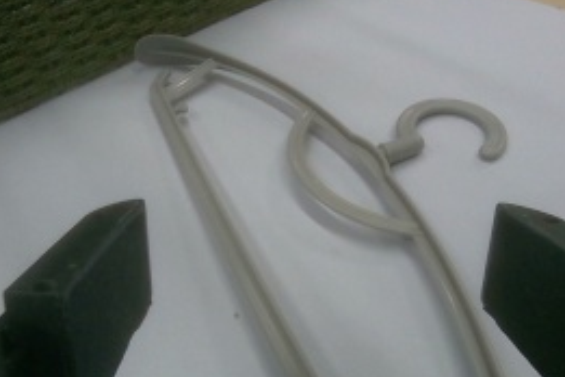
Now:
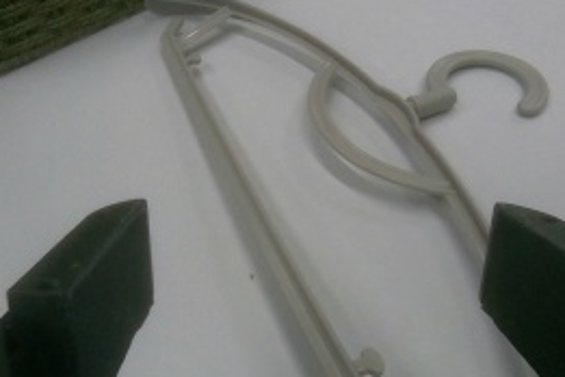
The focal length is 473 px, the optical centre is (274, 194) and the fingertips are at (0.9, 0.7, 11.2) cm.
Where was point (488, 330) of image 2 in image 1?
[454, 362]
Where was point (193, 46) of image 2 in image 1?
[181, 95]
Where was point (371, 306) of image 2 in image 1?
[346, 341]
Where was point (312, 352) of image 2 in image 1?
out of view
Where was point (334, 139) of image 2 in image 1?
[312, 184]
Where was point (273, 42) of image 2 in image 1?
[255, 91]
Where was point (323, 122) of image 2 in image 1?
[302, 167]
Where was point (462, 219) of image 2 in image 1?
[429, 258]
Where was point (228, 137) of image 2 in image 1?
[213, 183]
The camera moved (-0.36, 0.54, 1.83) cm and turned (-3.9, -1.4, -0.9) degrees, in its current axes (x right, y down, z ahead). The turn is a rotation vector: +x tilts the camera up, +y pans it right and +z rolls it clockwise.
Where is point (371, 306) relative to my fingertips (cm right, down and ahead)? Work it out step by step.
Same point in image 1: (346, 341)
Lens distortion: small
With the camera's turn undone = (346, 341) rotated by (3.9, 1.4, 0.9) degrees = (354, 308)
Parallax in x = 354 - 371 = -17 px
Pixels from centre = 354 - 274 = 80 px
Depth = (focal length * move right - pixels from centre * move ahead) / parallax = (473 * (-0.36) - 80 * 1.83) / (-17) = (-170.28 - 146.4) / (-17) = -316.68 / (-17) = 18.6 cm
Right of the camera = (x - centre x) * depth / focal length = (371 - 274) * 18.6 / 473 = 3.8 cm
Down from the camera = (y - centre y) * depth / focal length = (306 - 194) * 18.6 / 473 = 4.4 cm
Offset = (right, down, depth) - fingertips = (3.8, 4.4, 18.6) - (0.9, 0.7, 11.2) = (2.9, 3.7, 7.4) cm
Between the fingers? no
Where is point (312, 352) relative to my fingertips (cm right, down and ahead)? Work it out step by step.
Same point in image 1: out of view, so can't triangulate
Depth by eye ≈ 18.3 cm
Right of the camera = (x - centre x) * depth / focal length = (312 - 274) * 18.3 / 473 = 1.5 cm
Down from the camera = (y - centre y) * depth / focal length = (352 - 194) * 18.3 / 473 = 6.1 cm
Offset = (right, down, depth) - fingertips = (1.5, 6.1, 18.3) - (0.9, 0.7, 11.2) = (0.6, 5.4, 7.1) cm
Between the fingers? no
